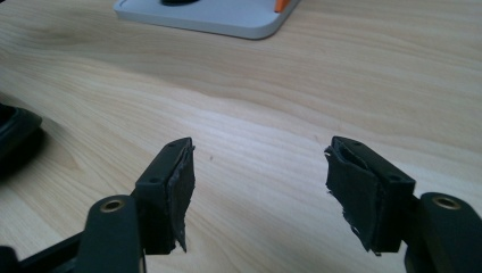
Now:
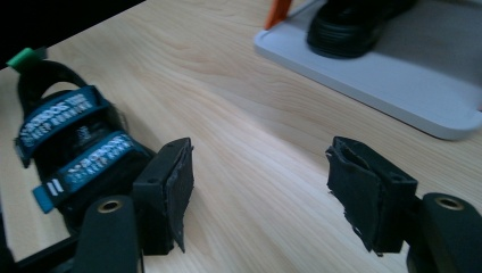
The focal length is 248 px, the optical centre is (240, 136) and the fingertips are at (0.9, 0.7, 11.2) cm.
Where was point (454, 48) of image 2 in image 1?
out of view
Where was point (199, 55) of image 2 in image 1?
[67, 32]
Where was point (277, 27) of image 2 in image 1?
out of view
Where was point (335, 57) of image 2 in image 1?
[181, 4]
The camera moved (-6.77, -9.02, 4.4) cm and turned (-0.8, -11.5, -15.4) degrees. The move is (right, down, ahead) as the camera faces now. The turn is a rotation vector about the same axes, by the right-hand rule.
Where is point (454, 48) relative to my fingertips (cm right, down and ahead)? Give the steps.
Match in image 1: out of view, so can't triangulate
Depth by eye ≈ 24.4 cm
Right of the camera ≈ 21.2 cm
Down from the camera ≈ -8.7 cm
Offset = (right, down, depth) - fingertips = (21.2, -8.7, 24.4) - (0.9, 0.7, 11.2) = (20.3, -9.4, 13.2) cm
Between the fingers? no
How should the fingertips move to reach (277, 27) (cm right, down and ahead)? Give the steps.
Match in image 1: out of view, so can't triangulate
Depth by eye ≈ 32.1 cm
Right of the camera = (x - centre x) * depth / focal length = (277 - 240) * 32.1 / 248 = 4.8 cm
Down from the camera = (y - centre y) * depth / focal length = (27 - 136) * 32.1 / 248 = -14.1 cm
Offset = (right, down, depth) - fingertips = (4.8, -14.1, 32.1) - (0.9, 0.7, 11.2) = (3.9, -14.8, 20.9) cm
Between the fingers? no
